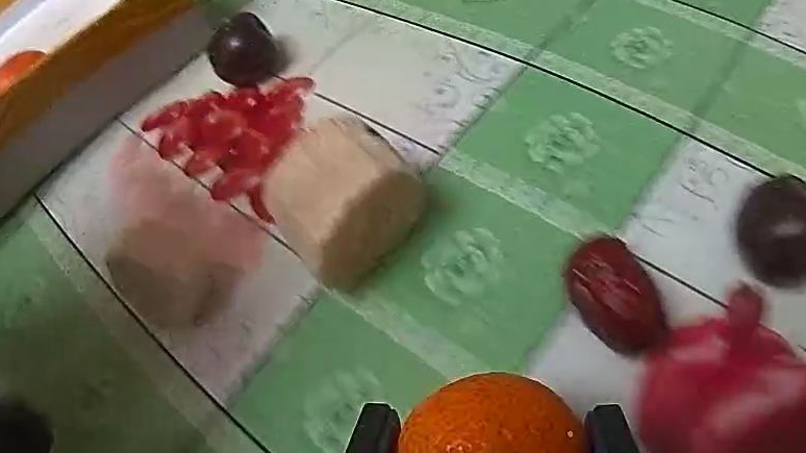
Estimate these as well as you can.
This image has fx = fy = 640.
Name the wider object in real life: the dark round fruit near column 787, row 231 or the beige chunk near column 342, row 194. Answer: beige chunk
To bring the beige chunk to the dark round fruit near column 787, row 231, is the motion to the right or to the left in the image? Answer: right
